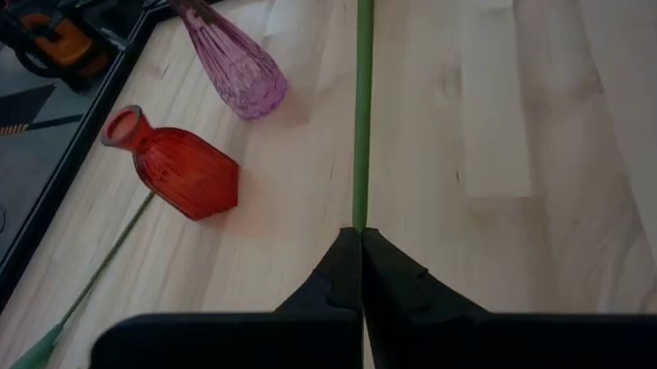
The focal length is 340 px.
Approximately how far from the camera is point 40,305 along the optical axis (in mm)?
354

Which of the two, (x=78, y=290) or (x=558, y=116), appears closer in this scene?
(x=558, y=116)

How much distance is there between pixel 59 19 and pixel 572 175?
2.82 meters

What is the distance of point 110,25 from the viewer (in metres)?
1.92

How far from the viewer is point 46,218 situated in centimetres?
41.7

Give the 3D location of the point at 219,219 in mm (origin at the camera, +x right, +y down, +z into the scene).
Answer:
(-101, 32, 313)

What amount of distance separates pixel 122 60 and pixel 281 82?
327 millimetres

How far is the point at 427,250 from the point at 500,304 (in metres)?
0.05

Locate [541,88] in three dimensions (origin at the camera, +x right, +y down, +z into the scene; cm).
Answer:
(16.1, -7.3, 25.1)

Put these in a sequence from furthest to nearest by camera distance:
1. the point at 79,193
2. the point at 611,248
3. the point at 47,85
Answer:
the point at 47,85, the point at 79,193, the point at 611,248

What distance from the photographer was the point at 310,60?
37.0cm

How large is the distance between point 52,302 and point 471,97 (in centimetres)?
45.3

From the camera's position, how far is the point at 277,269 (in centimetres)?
26.6

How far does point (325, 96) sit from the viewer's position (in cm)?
33.5

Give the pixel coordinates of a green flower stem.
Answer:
(363, 112)

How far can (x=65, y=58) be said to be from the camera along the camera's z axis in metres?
2.21

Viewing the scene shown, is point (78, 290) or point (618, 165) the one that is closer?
point (618, 165)

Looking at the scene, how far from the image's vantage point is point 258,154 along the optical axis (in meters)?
0.33
